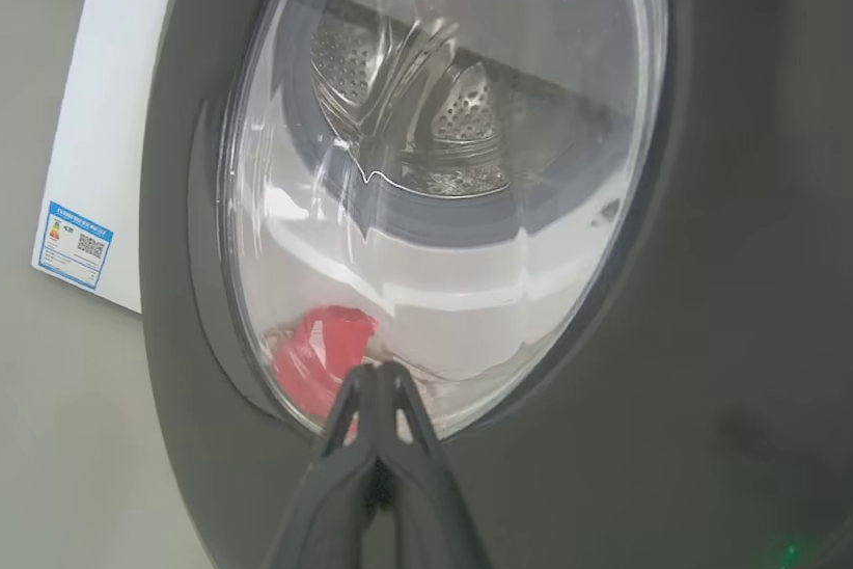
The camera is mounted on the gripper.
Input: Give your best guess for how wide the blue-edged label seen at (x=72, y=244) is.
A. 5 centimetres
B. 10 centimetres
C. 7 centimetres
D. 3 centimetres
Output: C. 7 centimetres
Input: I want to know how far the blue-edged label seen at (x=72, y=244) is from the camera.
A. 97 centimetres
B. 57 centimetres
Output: B. 57 centimetres
